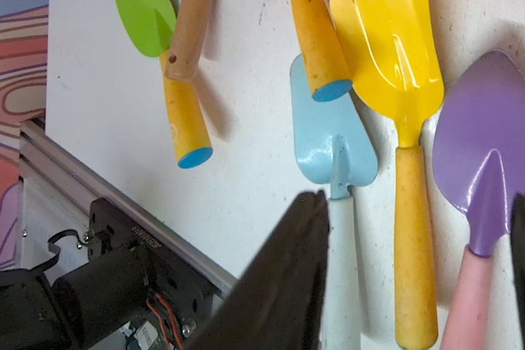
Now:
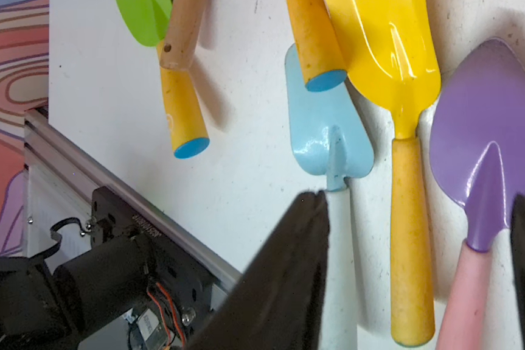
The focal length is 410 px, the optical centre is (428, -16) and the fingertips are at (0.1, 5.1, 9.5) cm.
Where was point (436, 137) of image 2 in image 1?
[439, 145]
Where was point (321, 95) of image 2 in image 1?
[327, 105]
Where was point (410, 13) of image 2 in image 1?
[414, 24]
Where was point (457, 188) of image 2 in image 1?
[459, 195]
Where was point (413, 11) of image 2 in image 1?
[417, 23]
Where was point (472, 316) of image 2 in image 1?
[475, 320]
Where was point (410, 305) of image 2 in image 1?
[414, 310]
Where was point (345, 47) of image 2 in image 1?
[350, 58]
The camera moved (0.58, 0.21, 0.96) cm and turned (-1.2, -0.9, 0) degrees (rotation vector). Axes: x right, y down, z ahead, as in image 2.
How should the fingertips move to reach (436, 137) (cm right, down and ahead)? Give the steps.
Same point in image 1: (439, 145)
Lens distortion: small
Corrected for the turn = (439, 145) rotated by (1.2, 0.9, 0) degrees = (445, 135)
Disparity in x = 445 - 436 = 9 px, too small to triangulate
Depth ~ 23.8 cm
Right of the camera ~ 0.4 cm
Down from the camera ~ 8.3 cm
From the fingertips = (right, down, depth) - fingertips = (0.4, 8.3, 23.8) - (0.1, 5.1, 9.5) = (0.3, 3.2, 14.3) cm
Would the fingertips close on that exact spot? no
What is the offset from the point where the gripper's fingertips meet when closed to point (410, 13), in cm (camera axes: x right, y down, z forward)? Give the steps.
Same point in image 1: (414, 24)
Lens distortion: small
Corrected for the turn = (414, 24) rotated by (1.2, 0.9, 0) degrees = (420, 15)
Disparity in x = 420 - 410 = 10 px
Pixels from centre = 420 - 428 = -8 px
Depth = (focal length * move right - pixels from centre * move ahead) / disparity = (410 * 0.58 - (-8) * 0.96) / 10 = (237.8 - (-7.68)) / 10 = 245.48 / 10 = 24.5 cm
Right of the camera = (x - centre x) * depth / focal length = (410 - 428) * 24.5 / 410 = -1.1 cm
Down from the camera = (y - centre y) * depth / focal length = (13 - (-16)) * 24.5 / 410 = 1.7 cm
From the fingertips = (right, down, depth) - fingertips = (-1.1, 1.7, 24.5) - (0.1, 5.1, 9.5) = (-1.2, -3.4, 15.0) cm
Would the fingertips close on that exact spot? no
